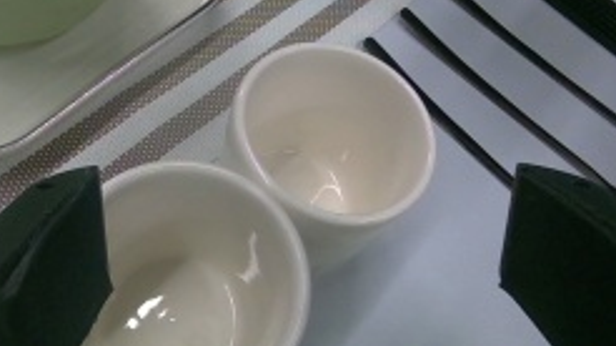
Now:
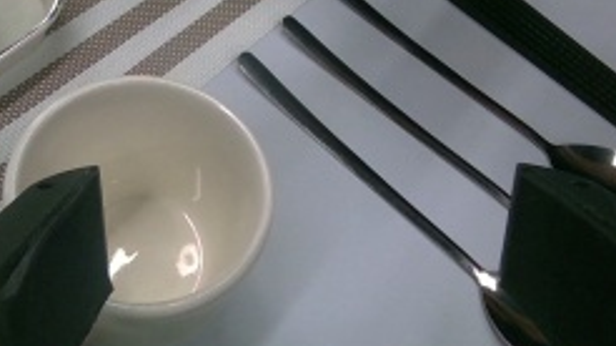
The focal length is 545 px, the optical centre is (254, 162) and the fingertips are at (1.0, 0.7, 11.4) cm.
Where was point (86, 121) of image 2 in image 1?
[281, 79]
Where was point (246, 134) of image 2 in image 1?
[415, 99]
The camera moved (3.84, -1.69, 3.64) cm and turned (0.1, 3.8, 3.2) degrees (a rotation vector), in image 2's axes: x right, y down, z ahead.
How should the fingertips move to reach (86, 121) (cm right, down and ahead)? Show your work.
Same point in image 1: (281, 79)
Lens distortion: small
Without the rotation = (281, 79) rotated by (-0.1, -3.8, -3.2) degrees = (240, 80)
Shift in x = 240 − 86 = 154 px
Pixels from centre = 240 − 254 = -14 px
Depth = (focal length × move right − pixels from centre × move ahead) / shift = (545 × 3.84 − (-14) × 3.64) / 154 = (2092.8 − (-50.96)) / 154 = 2143.76 / 154 = 13.9 cm
Right of the camera = (x − centre x) × depth / focal length = (86 − 254) × 13.9 / 545 = -4.3 cm
Down from the camera = (y − centre y) × depth / focal length = (121 − 162) × 13.9 / 545 = -1.0 cm
From the fingertips = (right, down, depth) − fingertips = (-4.3, -1.0, 13.9) − (1.0, 0.7, 11.4) = (-5.3, -1.7, 2.5) cm
Between the fingers? no
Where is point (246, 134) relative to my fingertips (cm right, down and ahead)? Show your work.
Same point in image 1: (415, 99)
Lens distortion: small
Without the rotation = (415, 99) rotated by (-0.1, -3.8, -3.2) degrees = (373, 93)
Shift in x = 373 − 246 = 127 px
Pixels from centre = 373 − 254 = 119 px
Depth = (focal length × move right − pixels from centre × move ahead) / shift = (545 × 3.84 − 119 × 3.64) / 127 = (2092.8 − 433.16) / 127 = 1659.64 / 127 = 13.1 cm
Right of the camera = (x − centre x) × depth / focal length = (246 − 254) × 13.1 / 545 = -0.2 cm
Down from the camera = (y − centre y) × depth / focal length = (134 − 162) × 13.1 / 545 = -0.7 cm
From the fingertips = (right, down, depth) − fingertips = (-0.2, -0.7, 13.1) − (1.0, 0.7, 11.4) = (-1.2, -1.4, 1.7) cm
Between the fingers? no
